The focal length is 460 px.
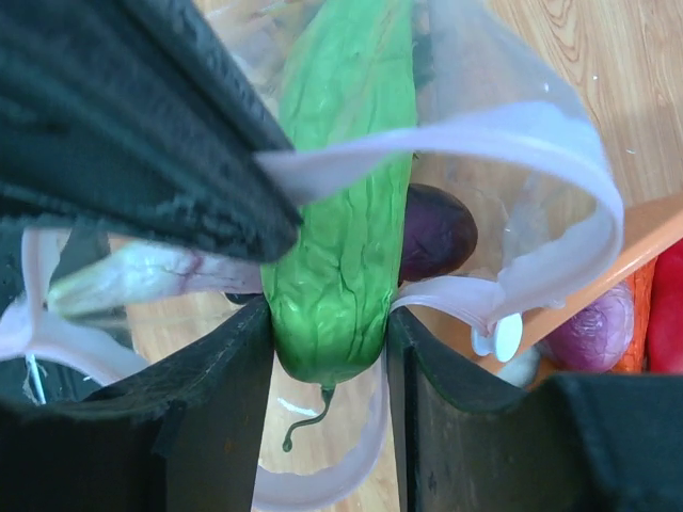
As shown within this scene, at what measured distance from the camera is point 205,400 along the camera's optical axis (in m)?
0.08

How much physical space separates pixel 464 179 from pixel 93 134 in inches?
12.98

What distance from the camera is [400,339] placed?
0.11 metres

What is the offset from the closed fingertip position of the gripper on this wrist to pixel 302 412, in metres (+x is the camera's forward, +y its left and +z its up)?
(0.198, 0.025, -0.101)

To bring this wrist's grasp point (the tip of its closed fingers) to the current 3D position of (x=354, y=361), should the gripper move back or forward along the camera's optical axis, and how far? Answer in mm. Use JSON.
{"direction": "back", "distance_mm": 20}

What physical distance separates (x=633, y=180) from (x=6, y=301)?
19.15 inches

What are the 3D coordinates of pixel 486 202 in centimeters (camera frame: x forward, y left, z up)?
(34.9, -11.1, 4.1)

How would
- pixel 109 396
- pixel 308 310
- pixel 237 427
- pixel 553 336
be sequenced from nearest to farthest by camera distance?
pixel 109 396 < pixel 237 427 < pixel 308 310 < pixel 553 336

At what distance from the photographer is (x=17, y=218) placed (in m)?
0.06

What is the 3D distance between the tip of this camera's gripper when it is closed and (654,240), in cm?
13.5

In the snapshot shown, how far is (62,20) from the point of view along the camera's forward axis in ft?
0.13

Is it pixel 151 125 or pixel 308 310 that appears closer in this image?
pixel 151 125

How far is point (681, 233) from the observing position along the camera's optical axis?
0.591 ft

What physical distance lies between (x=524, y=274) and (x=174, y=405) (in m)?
0.11

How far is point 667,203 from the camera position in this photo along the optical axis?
24.2 centimetres

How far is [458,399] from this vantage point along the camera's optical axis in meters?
0.07

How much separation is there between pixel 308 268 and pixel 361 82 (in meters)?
0.05

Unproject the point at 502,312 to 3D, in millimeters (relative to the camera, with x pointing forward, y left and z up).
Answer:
(139, -49, -17)

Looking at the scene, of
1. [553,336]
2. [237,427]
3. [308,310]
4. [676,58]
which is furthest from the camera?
[676,58]

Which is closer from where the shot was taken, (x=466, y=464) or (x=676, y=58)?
(x=466, y=464)

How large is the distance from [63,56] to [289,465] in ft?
1.16

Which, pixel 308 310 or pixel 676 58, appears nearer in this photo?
pixel 308 310

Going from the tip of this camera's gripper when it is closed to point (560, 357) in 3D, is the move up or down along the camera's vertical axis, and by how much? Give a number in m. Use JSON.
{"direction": "down", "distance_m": 0.044}

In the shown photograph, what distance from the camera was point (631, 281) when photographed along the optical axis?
288mm

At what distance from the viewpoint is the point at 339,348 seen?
0.417 feet

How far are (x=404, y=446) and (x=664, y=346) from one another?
0.27 meters

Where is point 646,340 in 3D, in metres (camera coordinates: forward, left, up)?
(0.301, -0.204, -0.057)
